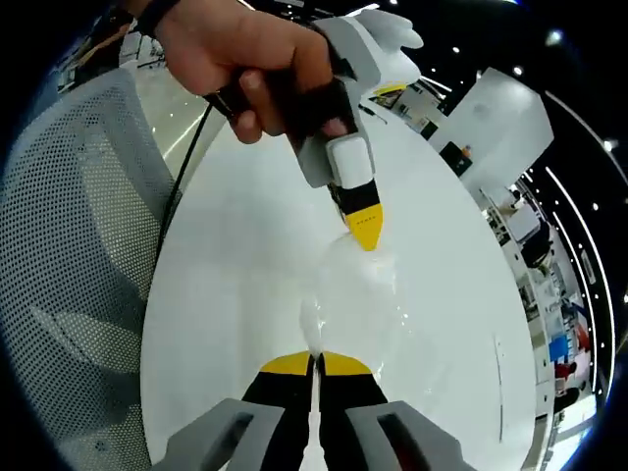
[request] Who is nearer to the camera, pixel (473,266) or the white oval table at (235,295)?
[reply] white oval table at (235,295)
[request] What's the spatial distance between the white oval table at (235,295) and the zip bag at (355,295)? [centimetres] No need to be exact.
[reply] 12
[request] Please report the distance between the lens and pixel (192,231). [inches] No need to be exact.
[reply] 7
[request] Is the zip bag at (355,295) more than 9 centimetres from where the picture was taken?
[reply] yes
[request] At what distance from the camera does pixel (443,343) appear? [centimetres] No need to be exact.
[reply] 23
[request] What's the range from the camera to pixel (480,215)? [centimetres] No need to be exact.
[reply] 79
